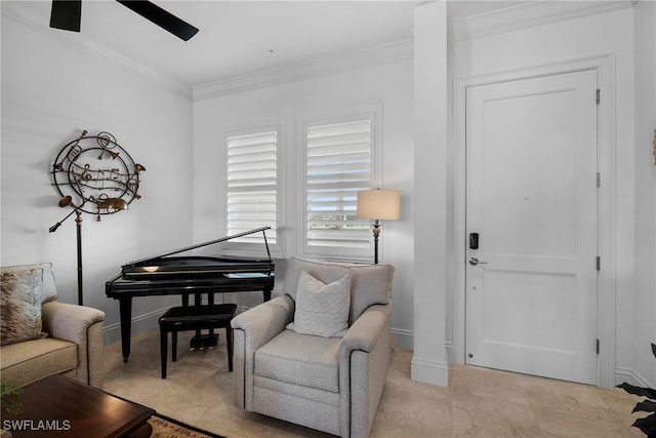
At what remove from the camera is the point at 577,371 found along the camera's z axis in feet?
7.89

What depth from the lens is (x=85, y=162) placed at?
2.93 m

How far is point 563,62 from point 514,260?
155 cm

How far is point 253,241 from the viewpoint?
3730 mm

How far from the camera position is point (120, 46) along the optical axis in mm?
3047

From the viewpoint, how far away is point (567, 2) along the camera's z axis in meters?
2.34

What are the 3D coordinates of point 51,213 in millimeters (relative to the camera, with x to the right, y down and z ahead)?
(-2331, -43, 2705)

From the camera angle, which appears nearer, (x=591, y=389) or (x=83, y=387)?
(x=83, y=387)

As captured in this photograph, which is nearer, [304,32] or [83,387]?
[83,387]

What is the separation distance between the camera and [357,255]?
320 centimetres

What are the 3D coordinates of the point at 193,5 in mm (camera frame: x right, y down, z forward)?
(-1037, -1641, 2467)

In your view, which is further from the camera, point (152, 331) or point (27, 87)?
point (152, 331)

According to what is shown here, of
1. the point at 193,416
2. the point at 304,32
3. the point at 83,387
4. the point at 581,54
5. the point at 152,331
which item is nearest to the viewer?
the point at 83,387

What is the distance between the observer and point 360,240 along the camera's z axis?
10.5 feet

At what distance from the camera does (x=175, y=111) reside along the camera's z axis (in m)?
3.85

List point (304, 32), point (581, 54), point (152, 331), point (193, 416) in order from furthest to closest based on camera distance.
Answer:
point (152, 331)
point (304, 32)
point (581, 54)
point (193, 416)

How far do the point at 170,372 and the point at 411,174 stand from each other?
8.74 ft

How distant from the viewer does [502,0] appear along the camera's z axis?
7.87 ft

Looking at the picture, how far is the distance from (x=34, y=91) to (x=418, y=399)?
378 cm

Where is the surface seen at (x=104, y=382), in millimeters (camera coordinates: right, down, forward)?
(-1706, 1241, 2441)

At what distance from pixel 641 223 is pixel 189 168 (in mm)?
4338

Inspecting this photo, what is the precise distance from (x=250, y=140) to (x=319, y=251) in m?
1.56

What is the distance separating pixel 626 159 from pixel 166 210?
168 inches
